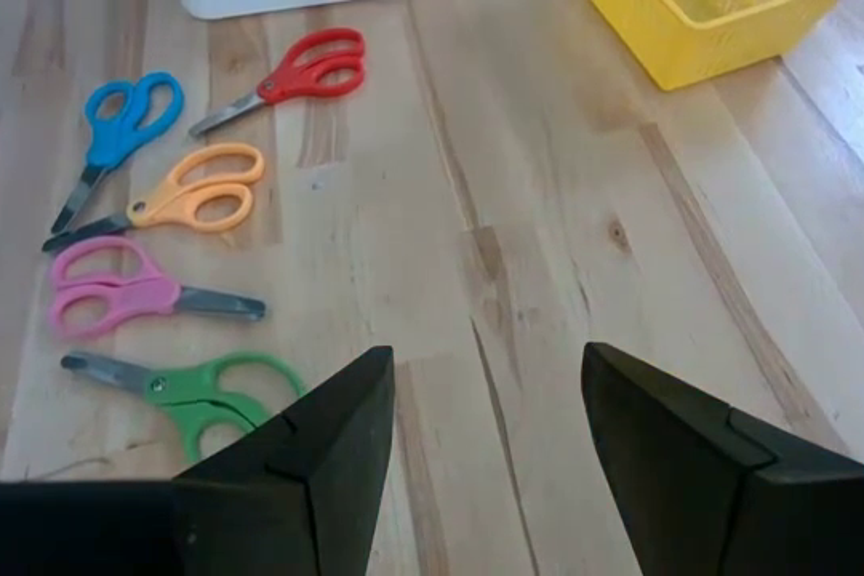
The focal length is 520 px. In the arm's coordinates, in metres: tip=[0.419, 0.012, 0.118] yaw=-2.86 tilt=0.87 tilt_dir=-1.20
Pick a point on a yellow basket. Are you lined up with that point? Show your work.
Yellow basket: at (696, 39)
Where the gripper would land if lowered straight down: (508, 473)
Gap right in the picture ≈ 0.108 m
Gap up in the picture ≈ 0.204 m
Picture right, in the arm's axes = (cos(yaw), sin(yaw)) = (cos(-2.86), sin(-2.86)) = (-0.961, -0.278)
Picture up, in the arm's axes = (-sin(yaw), cos(yaw)) = (0.278, -0.961)
Move = gap right * picture right + gap up * picture up = 0.108 * (-0.961, -0.278) + 0.204 * (0.278, -0.961) = (-0.047, -0.226) m
Goal = tip + move = (0.419, 0.012) + (-0.047, -0.226) = (0.372, -0.214) m
Distance to move = sqrt((-0.047)^2 + (-0.226)^2) = 0.231 m
Lined up (within 0.02 m)? 0.231 >= 0.02, so no
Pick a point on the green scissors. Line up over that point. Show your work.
Green scissors: at (181, 391)
Where the gripper would land if lowered straight down: (508, 473)
Gap right in the picture ≈ -0.147 m
Gap up in the picture ≈ 0.035 m
Picture right, in the arm's axes = (cos(yaw), sin(yaw)) = (cos(-2.86), sin(-2.86)) = (-0.961, -0.278)
Picture up, in the arm's axes = (-sin(yaw), cos(yaw)) = (0.278, -0.961)
Move = gap right * picture right + gap up * picture up = -0.147 * (-0.961, -0.278) + 0.035 * (0.278, -0.961) = (0.151, 0.007) m
Goal = tip + move = (0.419, 0.012) + (0.151, 0.007) = (0.570, 0.019) m
Distance to move = sqrt(0.151^2 + 0.007^2) = 0.151 m
Lined up already (within 0.02 m)? 0.151 >= 0.02, so no
